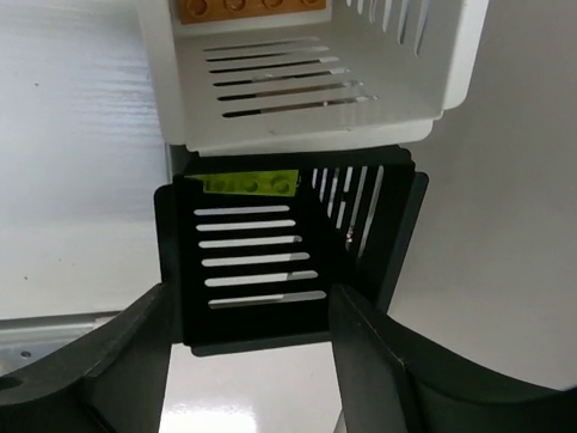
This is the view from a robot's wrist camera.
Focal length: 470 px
Looking at this photo, what's the depth of the surface at column 202, row 62? Round it. Answer: 0.18 metres
In terms of depth, which comes first from the camera: the surface at column 165, row 231 or the surface at column 559, row 266? Answer: the surface at column 165, row 231
the surface at column 427, row 35 or the surface at column 8, row 311 nearer to camera Answer: the surface at column 427, row 35
Report the depth value at the surface at column 423, row 321. Round it. Answer: 0.37 metres
What's the distance from my viewpoint to the surface at column 415, row 195? Round it. Answer: 0.15 metres
How long would a straight line from the surface at column 423, row 321 to the surface at column 165, row 231 be? Round it. Answer: 0.28 metres
Based on this photo, what's the distance between the surface at column 202, row 62 and the surface at column 427, row 35? Round it. Answer: 0.08 metres
